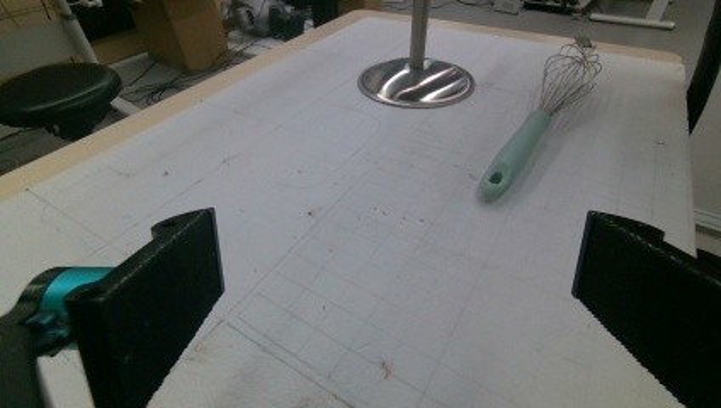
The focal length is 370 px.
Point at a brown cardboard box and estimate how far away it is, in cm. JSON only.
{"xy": [179, 24], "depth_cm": 185.4}
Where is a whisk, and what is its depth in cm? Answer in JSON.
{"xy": [572, 70], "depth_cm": 50.1}
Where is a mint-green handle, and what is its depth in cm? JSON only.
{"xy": [512, 157], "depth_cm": 31.6}
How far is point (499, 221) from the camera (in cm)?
28.9
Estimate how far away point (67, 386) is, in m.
0.201
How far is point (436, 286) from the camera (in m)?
0.245
